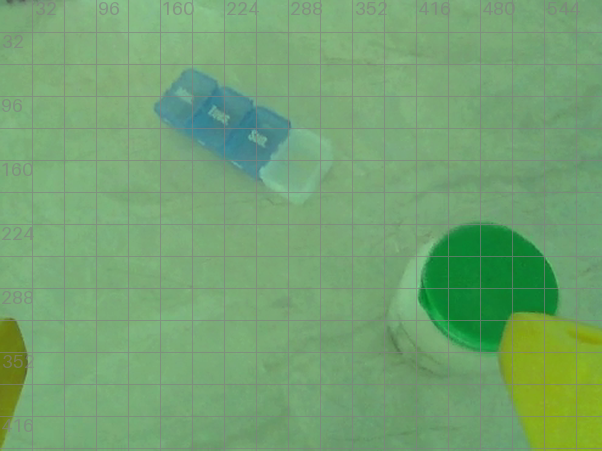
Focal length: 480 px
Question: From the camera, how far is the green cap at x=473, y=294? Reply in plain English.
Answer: 15 centimeters from the camera.

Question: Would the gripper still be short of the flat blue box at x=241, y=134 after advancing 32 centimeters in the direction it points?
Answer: no

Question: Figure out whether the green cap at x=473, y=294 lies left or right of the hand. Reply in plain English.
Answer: I'd say right.

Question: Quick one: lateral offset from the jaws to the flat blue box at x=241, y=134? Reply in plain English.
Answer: 1 centimeter left or so.

